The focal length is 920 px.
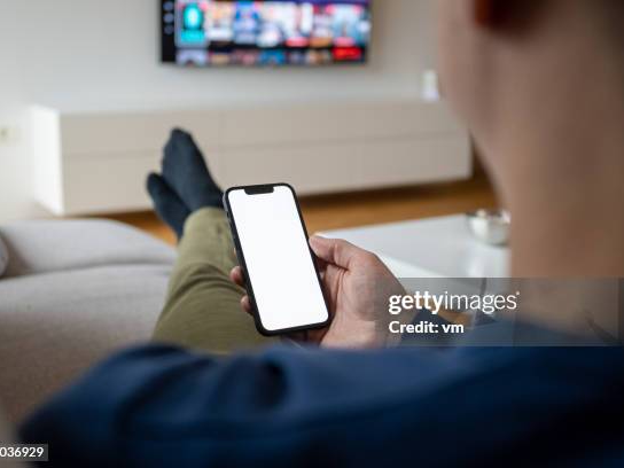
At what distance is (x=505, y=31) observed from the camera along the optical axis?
0.40 metres

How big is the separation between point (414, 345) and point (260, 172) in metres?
3.35

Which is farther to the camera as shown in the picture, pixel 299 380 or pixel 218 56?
pixel 218 56

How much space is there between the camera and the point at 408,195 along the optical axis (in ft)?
15.0

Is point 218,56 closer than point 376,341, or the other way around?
point 376,341

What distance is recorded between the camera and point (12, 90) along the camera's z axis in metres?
3.71

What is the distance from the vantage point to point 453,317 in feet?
2.22

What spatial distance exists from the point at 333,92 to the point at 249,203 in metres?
3.71

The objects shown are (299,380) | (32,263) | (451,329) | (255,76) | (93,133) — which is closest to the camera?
(299,380)

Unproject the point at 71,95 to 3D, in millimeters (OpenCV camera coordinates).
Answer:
(-1011, -582, 3855)

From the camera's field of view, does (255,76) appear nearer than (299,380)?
No

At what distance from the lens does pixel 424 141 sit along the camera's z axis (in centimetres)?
454

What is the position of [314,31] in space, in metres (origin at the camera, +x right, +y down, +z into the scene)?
(0.01, -0.97, 4.40)

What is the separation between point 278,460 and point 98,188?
334cm

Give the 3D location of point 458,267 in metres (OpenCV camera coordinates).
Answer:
(0.31, 0.07, 1.93)

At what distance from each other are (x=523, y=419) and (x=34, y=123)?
11.7 feet

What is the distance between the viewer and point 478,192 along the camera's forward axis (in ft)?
15.5

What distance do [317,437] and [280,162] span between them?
3.66 metres

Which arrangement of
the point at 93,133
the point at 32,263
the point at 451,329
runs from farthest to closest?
the point at 93,133 → the point at 32,263 → the point at 451,329

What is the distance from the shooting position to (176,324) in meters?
0.99

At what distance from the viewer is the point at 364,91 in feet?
15.4

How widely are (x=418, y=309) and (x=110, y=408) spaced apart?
33 cm

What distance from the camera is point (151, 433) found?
1.35 ft
